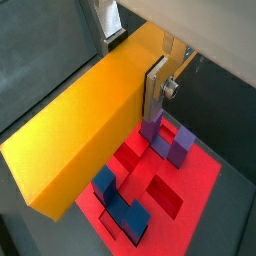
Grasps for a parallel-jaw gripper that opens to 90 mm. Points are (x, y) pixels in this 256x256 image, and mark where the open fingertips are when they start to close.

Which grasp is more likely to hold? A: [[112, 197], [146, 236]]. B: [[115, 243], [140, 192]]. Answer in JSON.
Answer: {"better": "B", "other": "blocked"}

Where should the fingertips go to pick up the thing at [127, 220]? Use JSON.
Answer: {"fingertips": [[122, 208], [148, 239]]}

